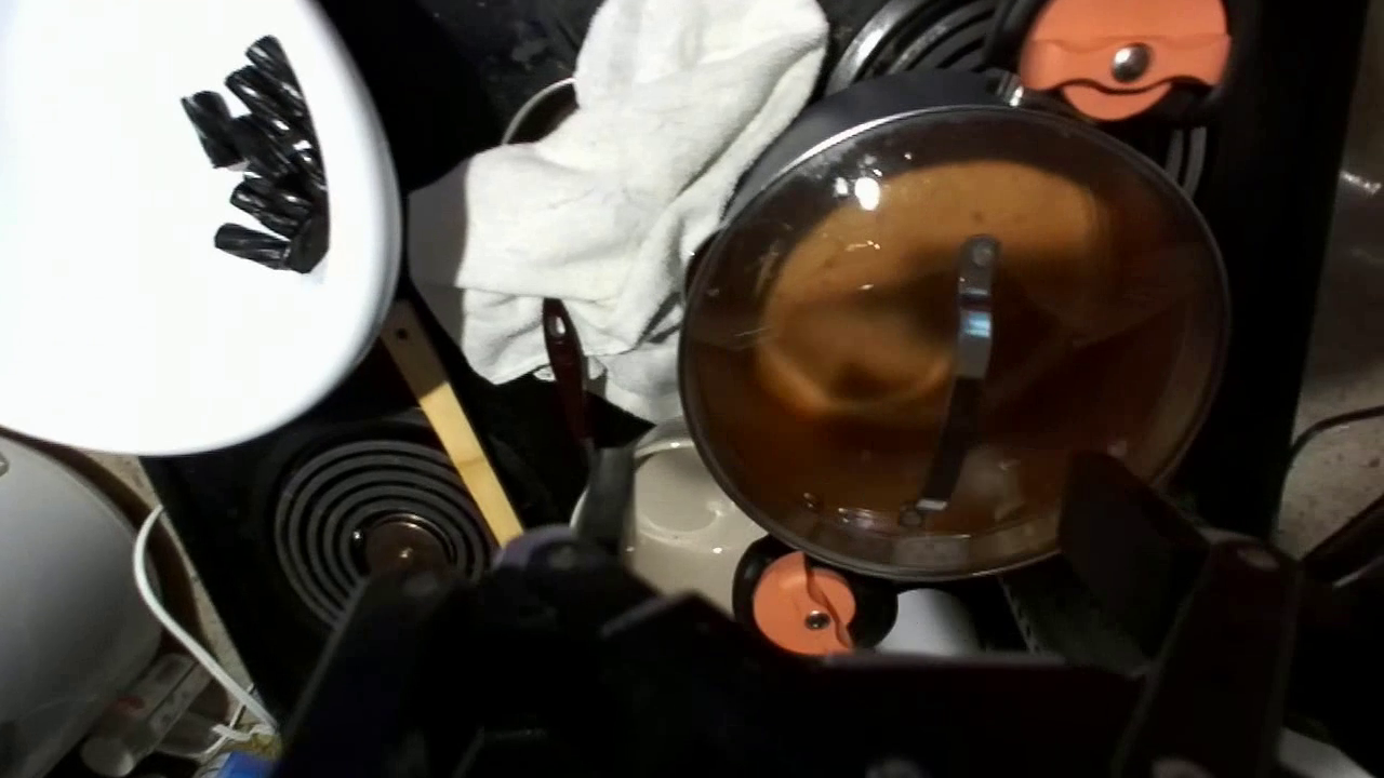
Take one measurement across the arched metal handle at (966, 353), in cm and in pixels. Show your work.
True size ≈ 11.3 cm
Opposite edges: (931, 512), (992, 238)
Apparent size = sqrt((992 - 931)^2 + (512 - 238)^2) = 281 px
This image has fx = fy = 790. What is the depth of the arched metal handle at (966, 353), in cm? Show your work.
Distance = focal length * true size / apparent size = 790 * 11.3 / 281 = 31.8 cm
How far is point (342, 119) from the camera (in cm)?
31.5
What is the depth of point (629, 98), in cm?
38.5
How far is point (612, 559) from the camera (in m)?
0.117
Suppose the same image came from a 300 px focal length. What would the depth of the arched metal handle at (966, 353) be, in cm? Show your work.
Distance = focal length * true size / apparent size = 300 * 11.3 / 281 = 12.1 cm
